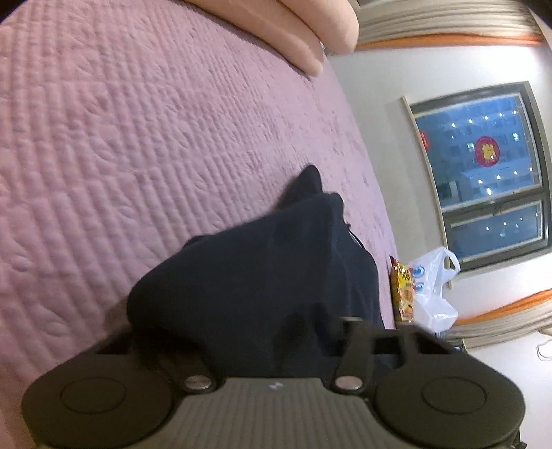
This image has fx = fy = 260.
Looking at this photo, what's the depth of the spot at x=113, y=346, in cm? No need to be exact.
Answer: 7 centimetres
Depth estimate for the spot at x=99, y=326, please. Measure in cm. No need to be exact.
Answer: 9 centimetres
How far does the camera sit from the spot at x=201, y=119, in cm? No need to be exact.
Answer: 17 centimetres
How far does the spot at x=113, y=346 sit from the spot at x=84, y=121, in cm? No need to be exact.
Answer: 11 centimetres
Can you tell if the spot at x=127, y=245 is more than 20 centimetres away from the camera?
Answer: no
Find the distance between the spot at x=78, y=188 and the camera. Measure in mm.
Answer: 88 millimetres
